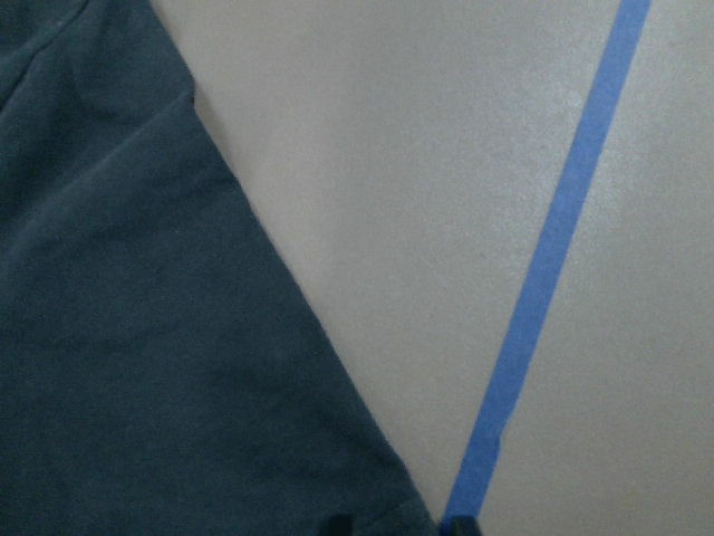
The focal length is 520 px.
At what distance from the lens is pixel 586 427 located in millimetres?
160

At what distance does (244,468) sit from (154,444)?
0.03 metres

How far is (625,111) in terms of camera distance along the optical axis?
0.18 meters

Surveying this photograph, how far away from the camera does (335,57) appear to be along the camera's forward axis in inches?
7.58

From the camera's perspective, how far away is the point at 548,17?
18.9 cm

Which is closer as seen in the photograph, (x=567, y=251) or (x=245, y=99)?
(x=567, y=251)

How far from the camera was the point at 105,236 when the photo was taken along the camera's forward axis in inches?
7.11

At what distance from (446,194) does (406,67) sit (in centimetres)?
5.1

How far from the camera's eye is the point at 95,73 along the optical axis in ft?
0.62

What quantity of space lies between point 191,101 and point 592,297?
15.6 cm

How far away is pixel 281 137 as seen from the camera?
18.8 centimetres

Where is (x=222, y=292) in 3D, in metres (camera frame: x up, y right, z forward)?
(-0.009, -0.046, 0.176)

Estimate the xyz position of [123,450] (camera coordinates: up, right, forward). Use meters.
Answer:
(-0.060, -0.077, 0.168)

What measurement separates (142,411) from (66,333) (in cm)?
3.9

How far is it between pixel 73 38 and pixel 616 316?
0.712 ft

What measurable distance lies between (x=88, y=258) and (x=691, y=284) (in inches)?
7.96

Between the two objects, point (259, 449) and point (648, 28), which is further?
point (648, 28)

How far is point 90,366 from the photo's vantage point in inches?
6.85

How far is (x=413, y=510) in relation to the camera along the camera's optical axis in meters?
0.15

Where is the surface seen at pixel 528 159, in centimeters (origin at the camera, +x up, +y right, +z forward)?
(3.7, 5.9, 17.9)

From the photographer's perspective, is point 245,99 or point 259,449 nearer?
point 259,449
